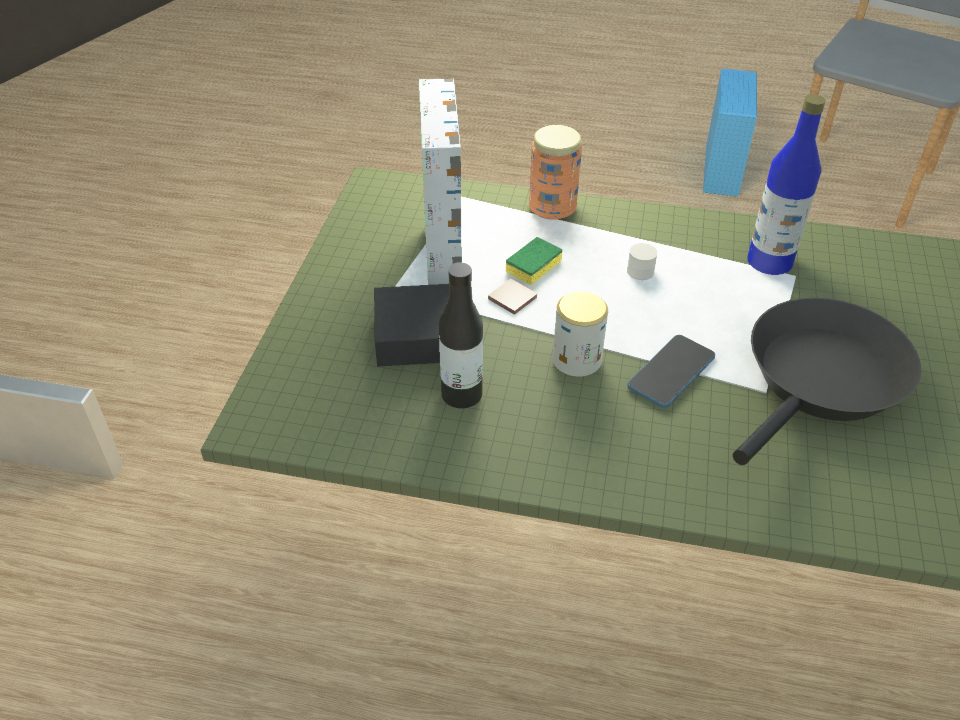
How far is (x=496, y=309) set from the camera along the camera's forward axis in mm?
1500

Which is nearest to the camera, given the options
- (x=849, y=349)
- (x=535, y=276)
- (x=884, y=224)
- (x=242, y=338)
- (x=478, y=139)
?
(x=849, y=349)

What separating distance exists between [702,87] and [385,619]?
2.598 metres

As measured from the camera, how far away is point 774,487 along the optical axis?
49.26 inches

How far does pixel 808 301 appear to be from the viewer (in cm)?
145.3

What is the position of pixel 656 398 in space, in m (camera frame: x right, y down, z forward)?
(0.253, 0.055, 1.351)

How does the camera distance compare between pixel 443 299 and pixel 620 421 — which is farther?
pixel 443 299

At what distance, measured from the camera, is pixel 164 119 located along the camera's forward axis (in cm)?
354.4

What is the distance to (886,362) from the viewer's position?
1.409m

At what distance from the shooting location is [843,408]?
1.344 metres

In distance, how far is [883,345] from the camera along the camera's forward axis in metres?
1.418

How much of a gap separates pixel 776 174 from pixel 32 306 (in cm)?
222.5

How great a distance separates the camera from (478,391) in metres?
1.344

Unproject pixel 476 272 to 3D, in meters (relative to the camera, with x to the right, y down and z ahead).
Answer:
(-0.006, -0.146, 1.566)

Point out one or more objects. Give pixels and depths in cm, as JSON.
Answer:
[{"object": "cylinder", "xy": [642, 261], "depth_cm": 152.6}, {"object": "can", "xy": [579, 333], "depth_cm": 133.1}]

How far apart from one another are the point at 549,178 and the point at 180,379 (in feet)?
4.560

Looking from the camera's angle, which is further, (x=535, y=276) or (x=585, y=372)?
(x=535, y=276)

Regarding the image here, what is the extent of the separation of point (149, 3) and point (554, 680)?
11.682 ft
